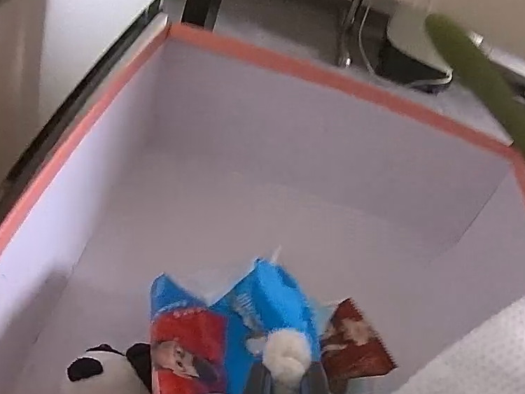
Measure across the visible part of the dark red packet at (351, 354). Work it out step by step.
Real span ≈ 4.1 cm
Edge pixels: (330, 317), (364, 377)
Span in the image = √((364 − 330)² + (377 − 317)²) = 69 px
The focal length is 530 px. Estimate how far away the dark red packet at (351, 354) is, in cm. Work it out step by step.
Depth = focal length × real span / span in the image = 530 × 4.1 / 69 = 31.5 cm
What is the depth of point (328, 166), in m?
0.435
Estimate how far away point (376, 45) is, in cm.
163.5
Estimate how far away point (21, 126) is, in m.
0.474
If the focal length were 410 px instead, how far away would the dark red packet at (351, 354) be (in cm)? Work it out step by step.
Depth = focal length × real span / span in the image = 410 × 4.1 / 69 = 24.4 cm
